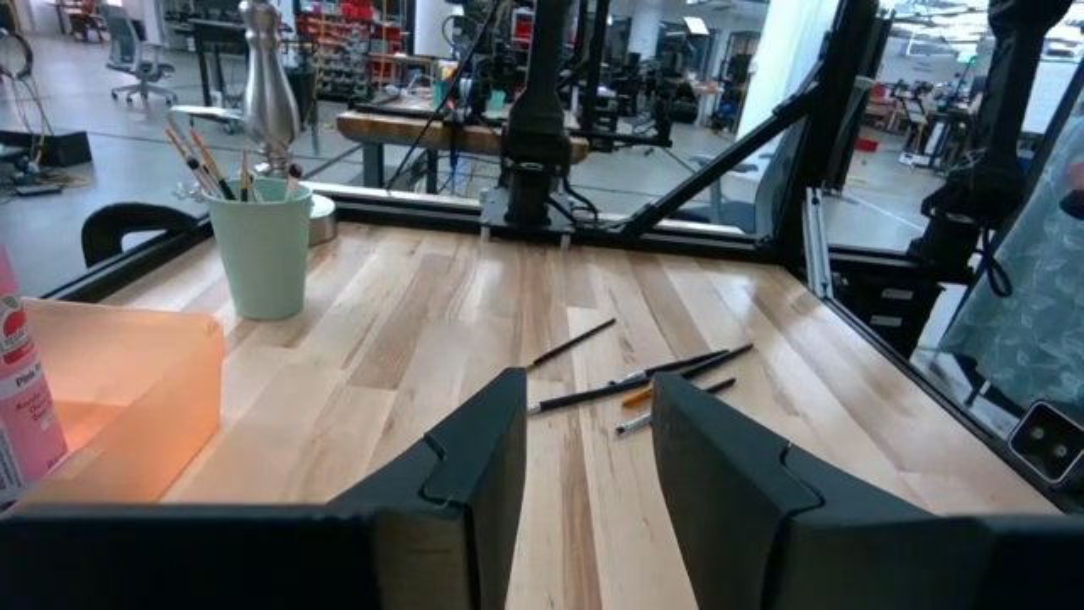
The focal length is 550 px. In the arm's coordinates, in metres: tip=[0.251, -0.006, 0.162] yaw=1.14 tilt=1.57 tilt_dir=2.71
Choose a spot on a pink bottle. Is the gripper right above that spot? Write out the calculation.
Pink bottle: at (31, 434)
Going straight down, the gripper lands: below the picture
Gap right in the picture ~ -0.245 m
Gap up in the picture ~ 0.128 m
Picture right, in the arm's axes = (cos(yaw), sin(yaw)) = (cos(1.14), sin(1.14)) = (0.418, 0.909)
Picture up, in the arm's axes = (-sin(yaw), cos(yaw)) = (-0.909, 0.418)
Move = gap right * picture right + gap up * picture up = -0.245 * (0.418, 0.909) + 0.128 * (-0.909, 0.418) = (-0.219, -0.169) m
New position = tip + move = (0.251, -0.006) + (-0.219, -0.169) = (0.032, -0.175) m
Length of the move = sqrt((-0.219)**2 + (-0.169)**2) = 0.277 m
Lined up (within 0.02 m)? 0.277 >= 0.02, so no
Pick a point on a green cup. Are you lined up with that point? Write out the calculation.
Green cup: at (261, 227)
Going straight down, the gripper lands: below the picture
Gap right in the picture ~ -0.232 m
Gap up in the picture ~ 0.335 m
Picture right, in the arm's axes = (cos(yaw), sin(yaw)) = (cos(1.14), sin(1.14)) = (0.418, 0.909)
Picture up, in the arm's axes = (-sin(yaw), cos(yaw)) = (-0.909, 0.418)
Move = gap right * picture right + gap up * picture up = -0.232 * (0.418, 0.909) + 0.335 * (-0.909, 0.418) = (-0.401, -0.071) m
New position = tip + move = (0.251, -0.006) + (-0.401, -0.071) = (-0.150, -0.077) m
Length of the move = sqrt((-0.401)**2 + (-0.071)**2) = 0.407 m
Lined up (within 0.02 m)? 0.407 >= 0.02, so no
